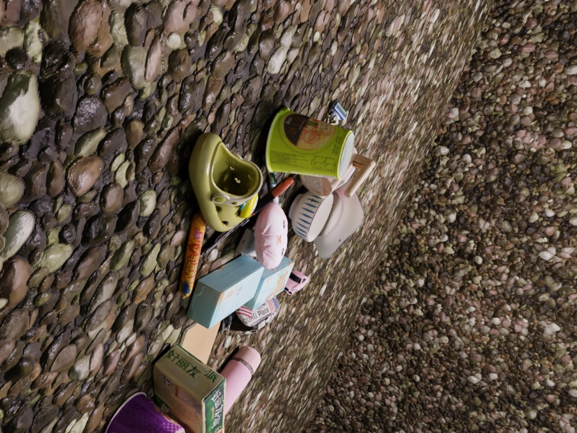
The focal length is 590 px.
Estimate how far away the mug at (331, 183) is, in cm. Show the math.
Edges: (311, 192), (374, 161)
Actual size across the line of sight ≈ 14.6 cm
Size in the image = √((374 − 311)² + (192 − 161)²) = 70 px
Depth = focal length × actual size ÷ size in the image = 590 × 14.6 ÷ 70 = 123.1 cm
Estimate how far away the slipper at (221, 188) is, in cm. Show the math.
Edges: (214, 132), (214, 230)
Actual size across the line of sight ≈ 13.4 cm
Size in the image = 230 − 132 = 98 px
Depth = focal length × actual size ÷ size in the image = 590 × 13.4 ÷ 98 = 80.7 cm
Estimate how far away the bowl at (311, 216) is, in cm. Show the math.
Edges: (309, 192), (309, 242)
Actual size across the line of sight ≈ 10.8 cm
Size in the image = 242 − 192 = 50 px
Depth = focal length × actual size ÷ size in the image = 590 × 10.8 ÷ 50 = 127.4 cm
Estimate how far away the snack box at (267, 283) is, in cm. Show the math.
Edges: (284, 256), (254, 309)
Actual size across the line of sight ≈ 12.6 cm
Size in the image = √((284 − 254)² + (309 − 256)²) = 61 px
Depth = focal length × actual size ÷ size in the image = 590 × 12.6 ÷ 61 = 121.9 cm
